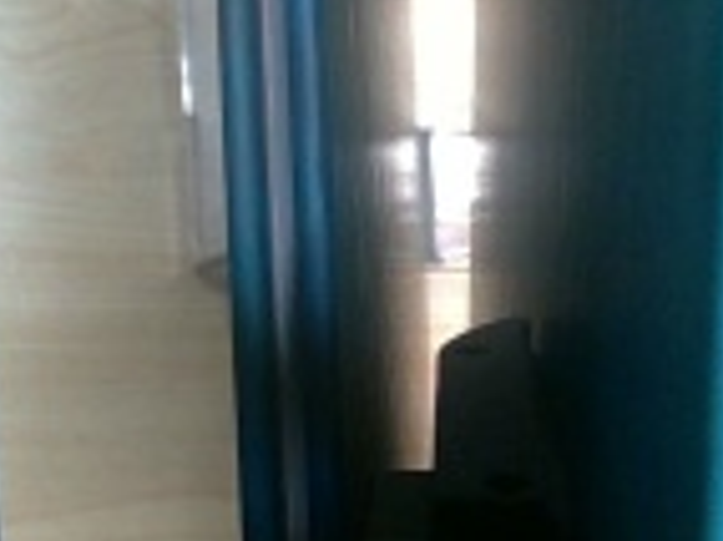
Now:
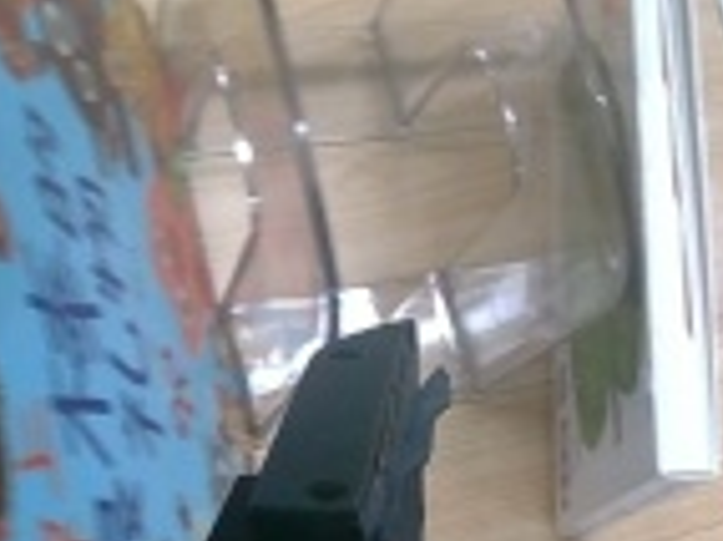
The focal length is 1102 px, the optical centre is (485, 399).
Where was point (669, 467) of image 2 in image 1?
out of view
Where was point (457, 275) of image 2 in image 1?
hidden
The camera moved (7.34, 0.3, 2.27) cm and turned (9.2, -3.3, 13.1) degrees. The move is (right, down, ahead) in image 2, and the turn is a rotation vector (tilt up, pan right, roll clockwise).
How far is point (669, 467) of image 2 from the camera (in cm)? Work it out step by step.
Same point in image 1: out of view, so can't triangulate
Depth by eye ≈ 26.1 cm
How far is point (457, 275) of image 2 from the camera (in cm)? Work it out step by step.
Same point in image 1: hidden, so can't triangulate
Depth by eye ≈ 38.1 cm
